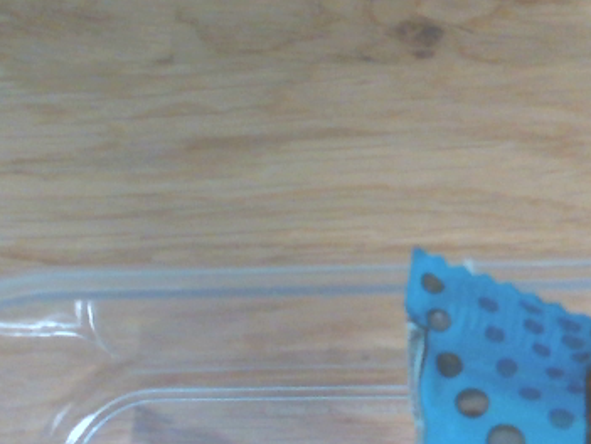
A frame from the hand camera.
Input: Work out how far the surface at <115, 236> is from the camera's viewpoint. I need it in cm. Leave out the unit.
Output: 26.0
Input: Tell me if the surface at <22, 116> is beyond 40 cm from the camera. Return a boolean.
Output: false
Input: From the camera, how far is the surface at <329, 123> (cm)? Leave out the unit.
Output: 25.9
